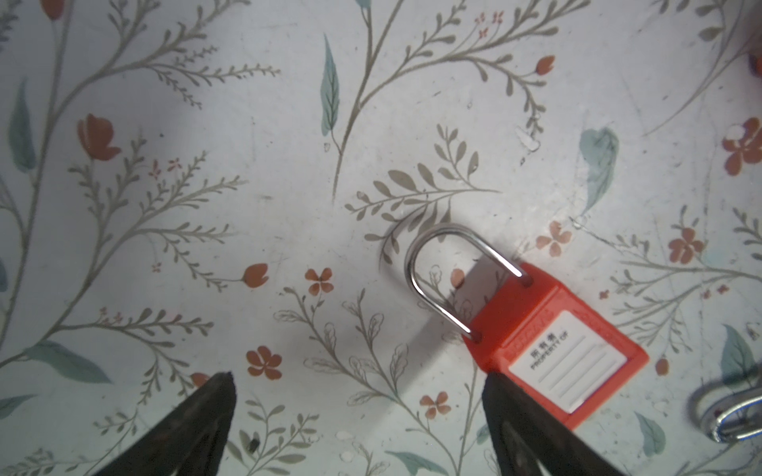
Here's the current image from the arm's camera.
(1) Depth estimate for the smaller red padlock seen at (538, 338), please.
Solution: The estimated depth of the smaller red padlock seen at (538, 338) from the camera is 9.2 cm.
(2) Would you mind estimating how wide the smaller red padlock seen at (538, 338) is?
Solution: The width across the smaller red padlock seen at (538, 338) works out to 3.8 cm.
